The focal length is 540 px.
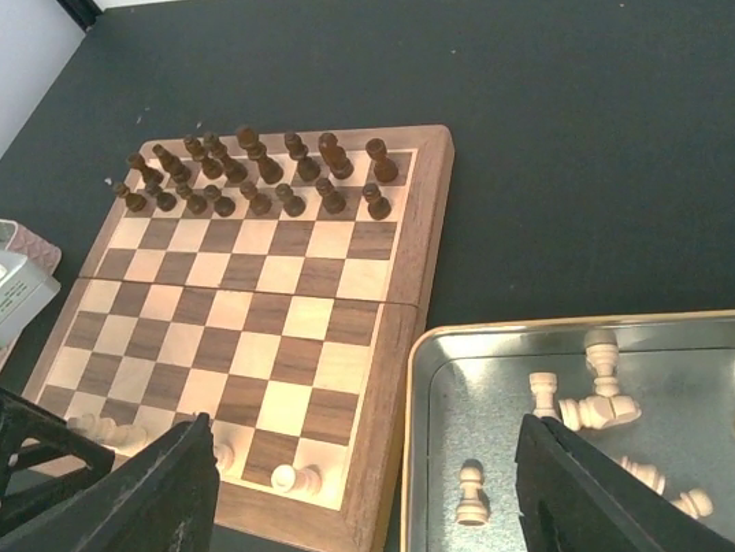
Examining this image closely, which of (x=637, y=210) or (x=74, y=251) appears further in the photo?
(x=74, y=251)

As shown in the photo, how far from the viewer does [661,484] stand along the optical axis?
261 millimetres

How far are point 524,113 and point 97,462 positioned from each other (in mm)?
362

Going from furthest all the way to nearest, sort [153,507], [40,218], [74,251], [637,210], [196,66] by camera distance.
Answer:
1. [196,66]
2. [40,218]
3. [74,251]
4. [637,210]
5. [153,507]

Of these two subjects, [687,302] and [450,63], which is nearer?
[687,302]

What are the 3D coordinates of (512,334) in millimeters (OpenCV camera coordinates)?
(75, 31, 283)

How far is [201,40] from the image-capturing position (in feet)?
1.94

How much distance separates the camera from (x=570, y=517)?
7.5 cm

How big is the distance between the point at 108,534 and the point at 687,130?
398mm

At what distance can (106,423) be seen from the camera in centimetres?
32.8

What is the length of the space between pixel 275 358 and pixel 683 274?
0.25 metres

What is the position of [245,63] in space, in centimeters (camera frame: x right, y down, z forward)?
(-12.6, -21.9, 54.1)

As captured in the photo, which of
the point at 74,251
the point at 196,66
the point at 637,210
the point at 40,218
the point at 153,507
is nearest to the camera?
the point at 153,507

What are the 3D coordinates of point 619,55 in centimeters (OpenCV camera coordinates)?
(18.8, -16.5, 39.9)

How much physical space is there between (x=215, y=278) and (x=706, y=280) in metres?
0.31

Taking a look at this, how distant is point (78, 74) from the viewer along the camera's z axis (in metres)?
0.64

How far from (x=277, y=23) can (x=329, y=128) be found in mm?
185

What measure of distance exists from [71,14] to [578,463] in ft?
2.89

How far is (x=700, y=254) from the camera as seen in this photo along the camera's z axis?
0.31 m

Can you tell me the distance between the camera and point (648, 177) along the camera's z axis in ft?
1.14

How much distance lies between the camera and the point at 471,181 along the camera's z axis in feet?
1.27

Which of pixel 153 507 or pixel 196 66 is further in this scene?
pixel 196 66

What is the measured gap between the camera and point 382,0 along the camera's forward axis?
519 millimetres
